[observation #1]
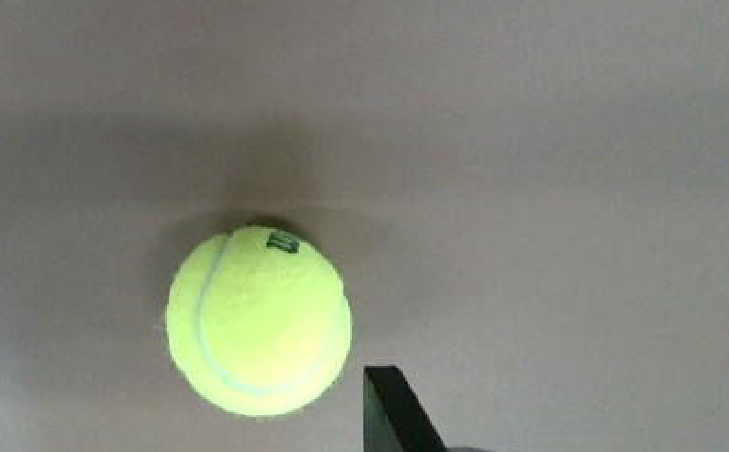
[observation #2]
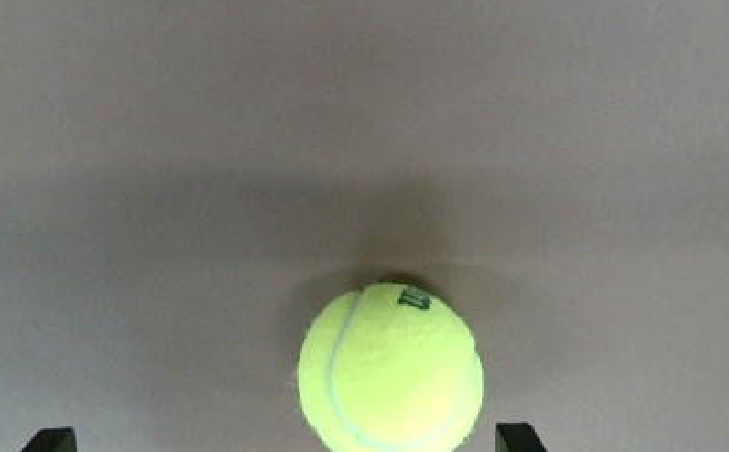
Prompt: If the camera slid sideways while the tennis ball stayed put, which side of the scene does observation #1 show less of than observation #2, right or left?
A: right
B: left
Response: B: left

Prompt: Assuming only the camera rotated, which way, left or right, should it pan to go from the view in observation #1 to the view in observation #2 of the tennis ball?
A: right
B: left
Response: B: left

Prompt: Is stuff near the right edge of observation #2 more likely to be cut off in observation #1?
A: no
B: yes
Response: A: no

